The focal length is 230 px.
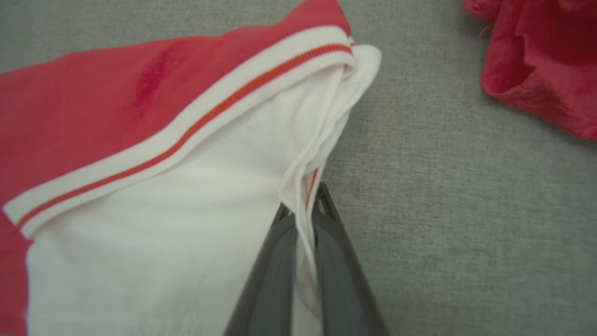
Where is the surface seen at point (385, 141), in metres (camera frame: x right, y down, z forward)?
(0.041, -0.012, 0.110)

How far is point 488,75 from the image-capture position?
0.111 m

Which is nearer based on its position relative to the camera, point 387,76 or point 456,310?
point 456,310

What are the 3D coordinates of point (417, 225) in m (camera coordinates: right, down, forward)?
(0.053, 0.027, 0.103)

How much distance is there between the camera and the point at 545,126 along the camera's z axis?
0.109 m

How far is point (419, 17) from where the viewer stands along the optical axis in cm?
12.5

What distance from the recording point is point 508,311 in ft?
0.312

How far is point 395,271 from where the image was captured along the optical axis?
3.95 inches

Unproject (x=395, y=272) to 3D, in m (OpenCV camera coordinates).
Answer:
(0.042, 0.046, 0.100)

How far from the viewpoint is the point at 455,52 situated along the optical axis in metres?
0.119

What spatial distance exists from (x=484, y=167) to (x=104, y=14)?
23.2cm

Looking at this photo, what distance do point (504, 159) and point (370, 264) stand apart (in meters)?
0.081

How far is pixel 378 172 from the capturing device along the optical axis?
0.354ft

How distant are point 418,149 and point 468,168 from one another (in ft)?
0.079

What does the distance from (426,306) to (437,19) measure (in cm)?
14.5

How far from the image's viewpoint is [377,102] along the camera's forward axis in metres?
0.114

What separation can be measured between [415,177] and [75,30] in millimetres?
216

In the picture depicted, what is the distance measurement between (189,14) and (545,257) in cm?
22.1

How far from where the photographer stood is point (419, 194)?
105mm
